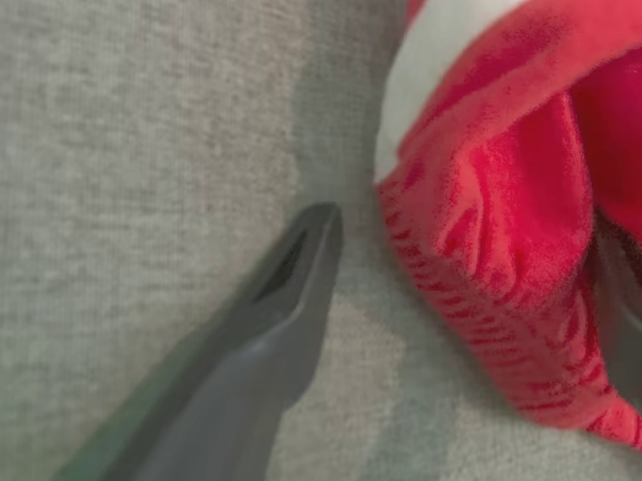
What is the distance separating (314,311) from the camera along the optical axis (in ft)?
0.30

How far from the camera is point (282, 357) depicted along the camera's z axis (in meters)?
0.08

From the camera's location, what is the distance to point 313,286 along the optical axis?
0.299 ft

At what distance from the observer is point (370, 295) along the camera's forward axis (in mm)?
113

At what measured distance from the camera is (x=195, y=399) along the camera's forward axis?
0.07 metres

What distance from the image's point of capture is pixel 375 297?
114 millimetres

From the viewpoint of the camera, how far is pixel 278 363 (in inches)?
3.27

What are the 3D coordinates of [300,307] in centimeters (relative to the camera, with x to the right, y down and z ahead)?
(-0.3, 0.9, 8.8)

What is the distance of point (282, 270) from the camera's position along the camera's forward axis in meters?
0.09

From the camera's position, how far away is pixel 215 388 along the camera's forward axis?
75mm
